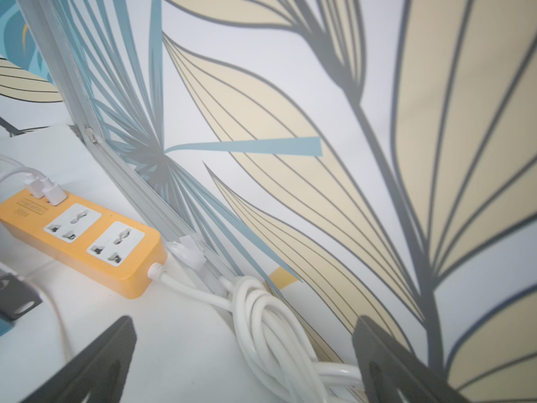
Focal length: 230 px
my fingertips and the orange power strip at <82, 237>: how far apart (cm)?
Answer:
17.6 cm
